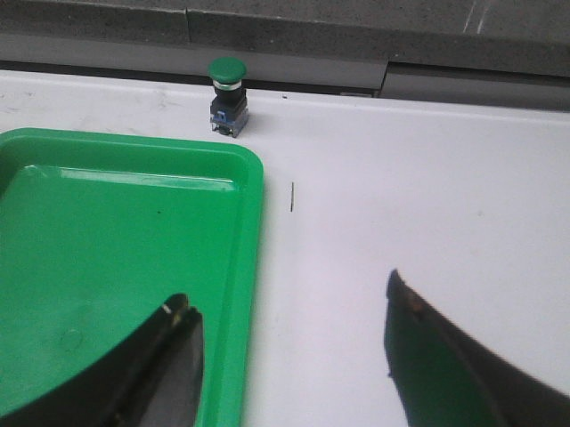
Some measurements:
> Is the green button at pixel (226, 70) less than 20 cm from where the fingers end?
no
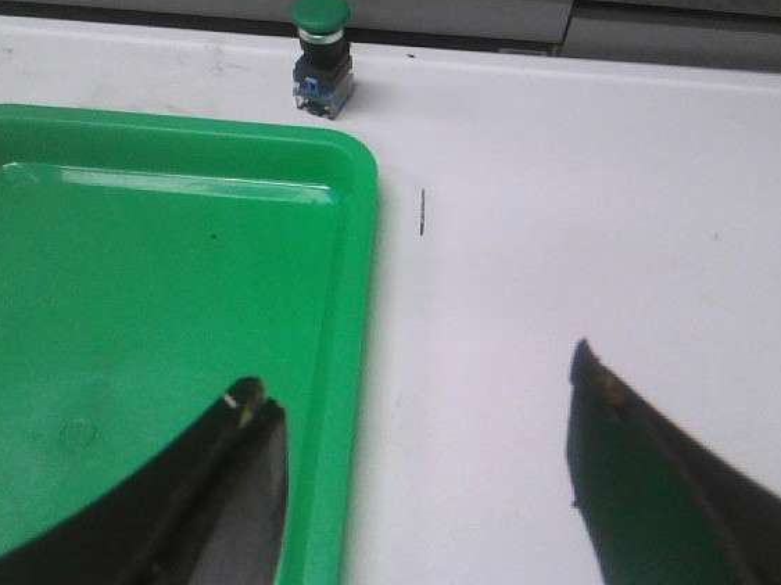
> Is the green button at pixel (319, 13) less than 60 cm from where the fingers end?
yes
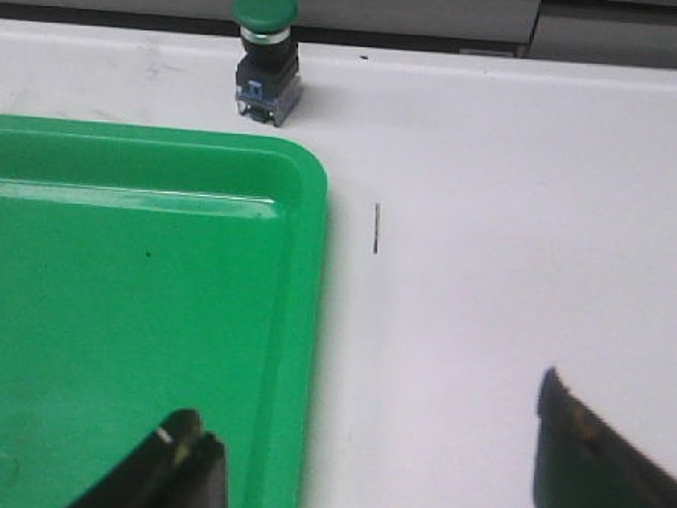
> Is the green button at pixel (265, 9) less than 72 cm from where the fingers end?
yes
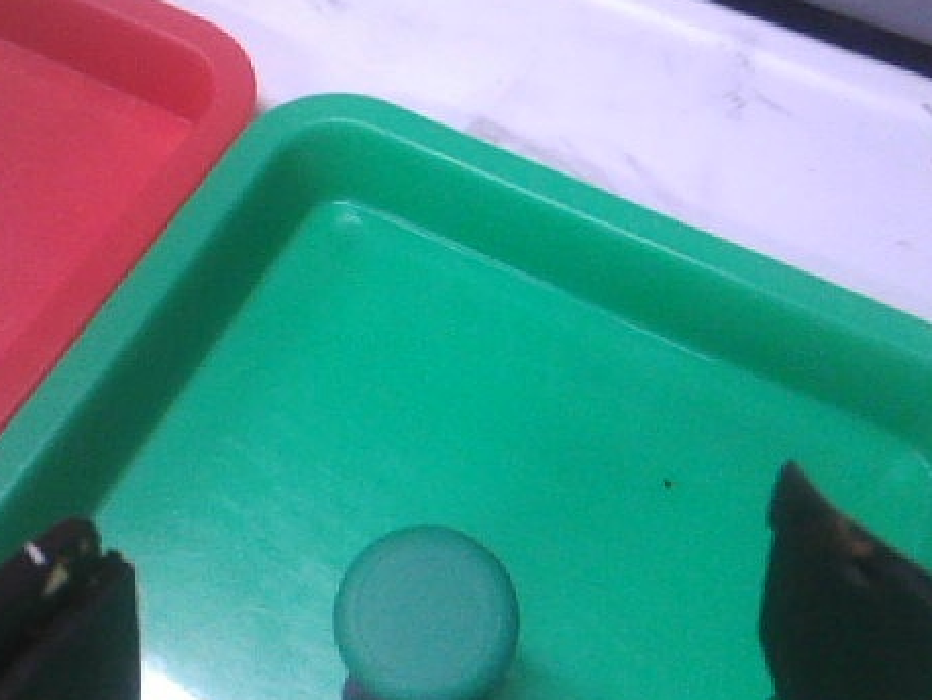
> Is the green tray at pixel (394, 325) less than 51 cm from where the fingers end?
yes
